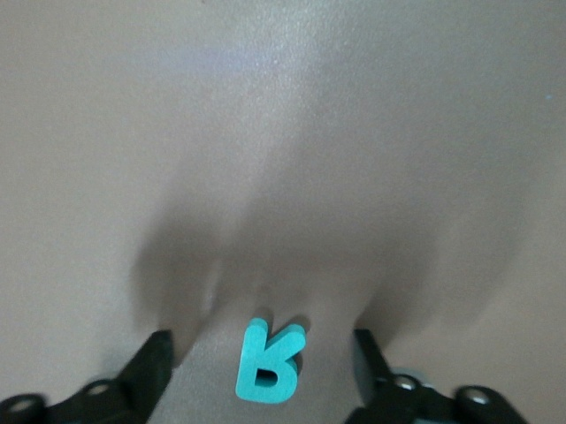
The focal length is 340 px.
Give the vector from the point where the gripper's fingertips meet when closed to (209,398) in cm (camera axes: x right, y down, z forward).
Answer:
(-2.4, 2.5, -0.9)

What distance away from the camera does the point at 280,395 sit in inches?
5.74

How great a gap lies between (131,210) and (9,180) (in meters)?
0.052

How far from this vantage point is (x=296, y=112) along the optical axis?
13.7 cm

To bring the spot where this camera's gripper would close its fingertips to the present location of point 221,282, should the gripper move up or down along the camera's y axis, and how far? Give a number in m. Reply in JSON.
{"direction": "up", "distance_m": 0.030}

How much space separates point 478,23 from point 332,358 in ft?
0.493

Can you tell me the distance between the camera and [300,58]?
0.134 m

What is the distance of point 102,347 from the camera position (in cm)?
15.1

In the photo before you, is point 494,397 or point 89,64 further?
point 89,64

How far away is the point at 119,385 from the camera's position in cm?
11.2

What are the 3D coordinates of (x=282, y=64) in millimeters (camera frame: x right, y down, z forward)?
(-1, -59, 134)

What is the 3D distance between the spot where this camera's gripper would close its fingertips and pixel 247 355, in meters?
0.021

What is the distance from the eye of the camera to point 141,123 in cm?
13.8

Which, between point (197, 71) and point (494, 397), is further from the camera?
point (197, 71)

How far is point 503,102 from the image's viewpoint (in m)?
0.136

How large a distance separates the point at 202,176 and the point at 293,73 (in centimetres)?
5.5

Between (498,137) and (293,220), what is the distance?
9.0 centimetres

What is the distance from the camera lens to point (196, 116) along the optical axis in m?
0.137

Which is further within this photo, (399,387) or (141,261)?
(141,261)

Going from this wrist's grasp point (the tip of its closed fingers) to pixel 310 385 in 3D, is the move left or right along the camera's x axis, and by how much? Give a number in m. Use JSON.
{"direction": "right", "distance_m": 0.023}

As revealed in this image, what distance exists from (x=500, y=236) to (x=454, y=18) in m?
0.090

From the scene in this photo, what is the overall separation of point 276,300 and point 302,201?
1.74 inches

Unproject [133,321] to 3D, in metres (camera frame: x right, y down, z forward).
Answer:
(-0.066, 0.048, 0.149)

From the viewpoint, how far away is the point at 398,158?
139 mm

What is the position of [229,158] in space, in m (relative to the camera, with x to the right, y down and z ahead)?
(-0.023, -0.022, 0.139)
